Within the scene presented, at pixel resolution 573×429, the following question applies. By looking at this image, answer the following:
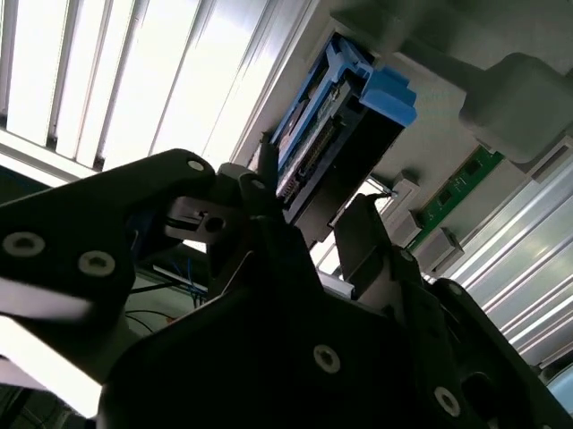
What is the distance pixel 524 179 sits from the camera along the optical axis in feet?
0.907

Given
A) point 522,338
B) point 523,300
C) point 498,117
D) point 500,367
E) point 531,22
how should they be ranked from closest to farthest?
1. point 500,367
2. point 498,117
3. point 531,22
4. point 523,300
5. point 522,338

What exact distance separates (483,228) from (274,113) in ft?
0.686

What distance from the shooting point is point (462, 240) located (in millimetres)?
316

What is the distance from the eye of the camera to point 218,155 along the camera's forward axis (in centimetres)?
28.8

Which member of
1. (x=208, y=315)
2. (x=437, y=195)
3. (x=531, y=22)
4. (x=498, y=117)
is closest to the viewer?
(x=208, y=315)

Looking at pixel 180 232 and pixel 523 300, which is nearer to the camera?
pixel 180 232

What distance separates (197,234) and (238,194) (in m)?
0.018

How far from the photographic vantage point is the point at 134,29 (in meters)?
0.241

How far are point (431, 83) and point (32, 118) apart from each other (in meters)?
0.306

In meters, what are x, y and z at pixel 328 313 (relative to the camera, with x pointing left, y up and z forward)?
(-0.009, -0.021, 0.074)

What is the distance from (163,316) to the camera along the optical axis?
1.398 m

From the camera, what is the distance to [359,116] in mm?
110

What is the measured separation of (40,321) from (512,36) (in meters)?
0.284

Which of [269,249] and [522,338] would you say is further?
[522,338]

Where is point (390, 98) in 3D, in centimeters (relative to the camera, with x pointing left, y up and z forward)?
(-3.0, 3.2, 9.9)

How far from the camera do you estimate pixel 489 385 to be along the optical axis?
0.092 metres

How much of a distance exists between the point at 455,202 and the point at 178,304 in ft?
4.190

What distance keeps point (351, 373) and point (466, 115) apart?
10.5 centimetres

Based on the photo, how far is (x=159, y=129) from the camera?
280mm

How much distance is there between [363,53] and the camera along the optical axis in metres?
0.229

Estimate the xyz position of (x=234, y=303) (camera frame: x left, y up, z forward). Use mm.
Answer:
(11, -19, 76)

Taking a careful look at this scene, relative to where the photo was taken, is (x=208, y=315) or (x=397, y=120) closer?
(x=208, y=315)
